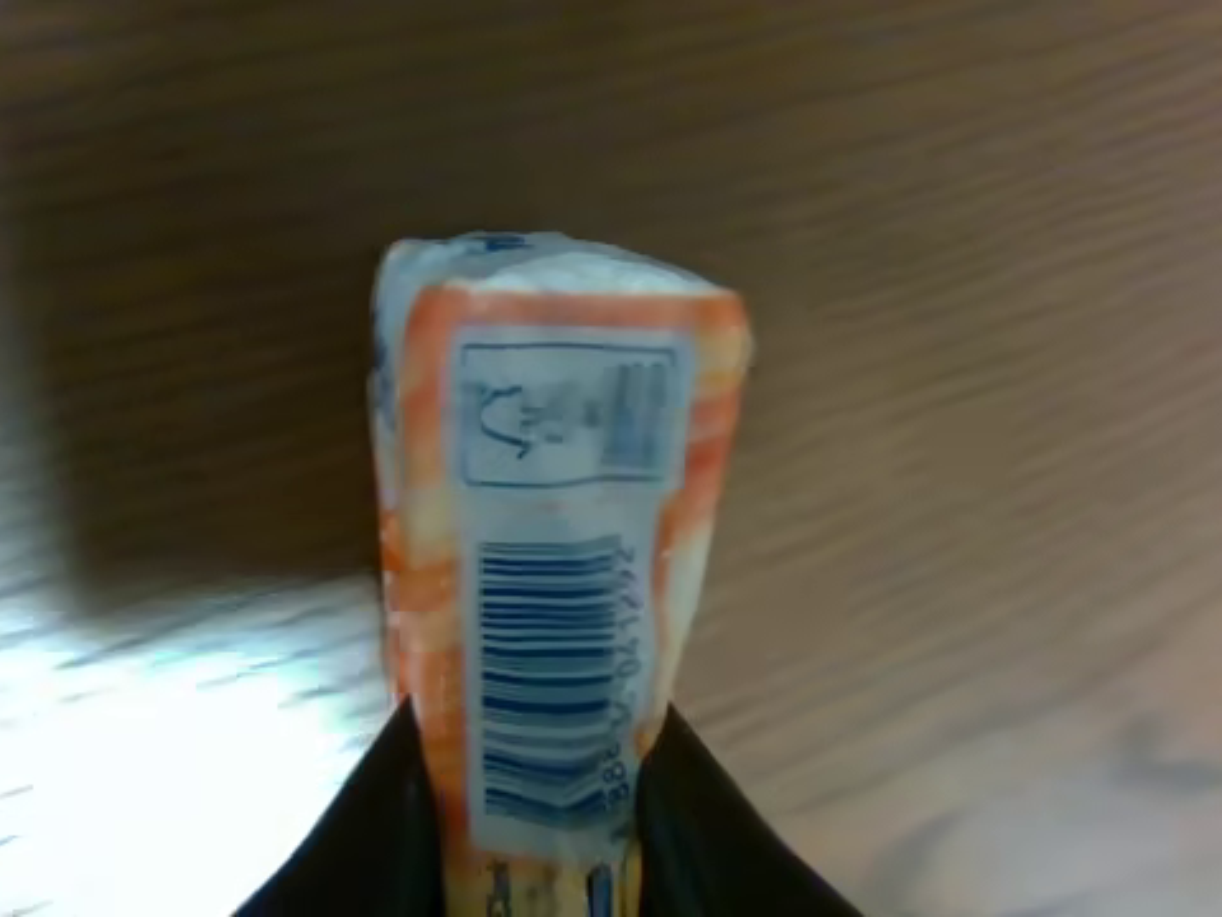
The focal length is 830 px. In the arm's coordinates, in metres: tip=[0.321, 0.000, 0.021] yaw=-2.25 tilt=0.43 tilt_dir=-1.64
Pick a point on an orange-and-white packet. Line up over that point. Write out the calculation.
Orange-and-white packet: pixel (558, 347)
Going straight down, the gripper lands at: (512, 758)
Offset right in the image ≈ -0.004 m
Offset up in the image ≈ 0.048 m
Image right, in the arm's axes = (cos(yaw), sin(yaw)) = (cos(-2.25), sin(-2.25)) = (-0.628, -0.778)
Image up, in the arm's axes = (-sin(yaw), cos(yaw)) = (0.778, -0.628)
Move = offset right × image right + offset up × image up = -0.004 × (-0.628, -0.778) + 0.048 × (0.778, -0.628) = (0.040, -0.027) m
New position = tip + move = (0.321, 0.000) + (0.040, -0.027) = (0.361, -0.027) m
Distance to move = √(0.040² + (-0.027)²) = 0.048 m
Already lined up (within 0.02 m)? 0.048 ≥ 0.02, so no
